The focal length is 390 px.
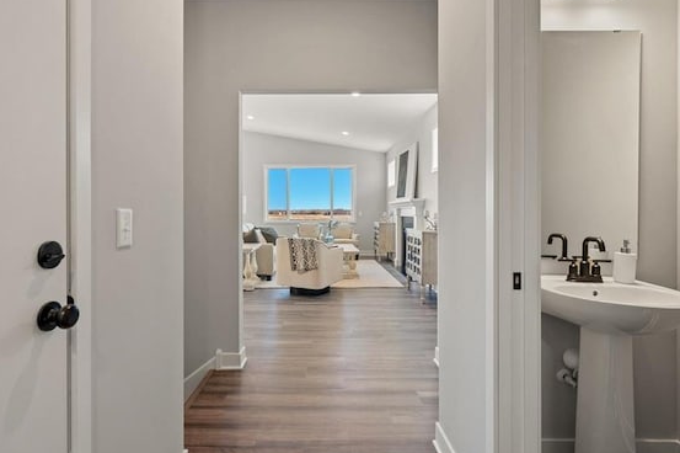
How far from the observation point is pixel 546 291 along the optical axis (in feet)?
5.23

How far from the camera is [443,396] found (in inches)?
75.9

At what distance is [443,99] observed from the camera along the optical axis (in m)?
1.92

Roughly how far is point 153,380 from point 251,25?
2491 mm

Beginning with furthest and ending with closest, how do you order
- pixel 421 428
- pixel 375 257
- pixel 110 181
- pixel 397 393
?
pixel 375 257
pixel 397 393
pixel 421 428
pixel 110 181

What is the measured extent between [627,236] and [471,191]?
3.03ft

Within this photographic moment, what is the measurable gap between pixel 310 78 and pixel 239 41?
0.60m

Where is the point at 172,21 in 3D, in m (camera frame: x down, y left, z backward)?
(-0.84, 0.69, -1.55)

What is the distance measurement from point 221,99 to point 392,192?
7057 millimetres

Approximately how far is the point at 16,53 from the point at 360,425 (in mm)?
2160

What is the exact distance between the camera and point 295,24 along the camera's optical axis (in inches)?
112

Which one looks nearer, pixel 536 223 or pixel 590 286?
pixel 536 223

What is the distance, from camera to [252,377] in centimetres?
276

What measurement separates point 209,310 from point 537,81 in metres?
2.50

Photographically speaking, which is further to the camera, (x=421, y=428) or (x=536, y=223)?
(x=421, y=428)

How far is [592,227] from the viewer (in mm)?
1908

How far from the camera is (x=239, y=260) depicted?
291 centimetres

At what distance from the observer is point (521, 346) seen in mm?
1324

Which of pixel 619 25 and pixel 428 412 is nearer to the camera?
pixel 619 25

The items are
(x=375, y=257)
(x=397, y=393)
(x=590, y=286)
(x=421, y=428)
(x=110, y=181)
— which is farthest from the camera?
(x=375, y=257)

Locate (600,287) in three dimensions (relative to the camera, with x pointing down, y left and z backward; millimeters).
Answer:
(260, -1119, -1724)

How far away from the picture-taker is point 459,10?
1.69 meters

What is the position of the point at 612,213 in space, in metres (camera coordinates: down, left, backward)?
(-0.06, -1.30, -1.90)
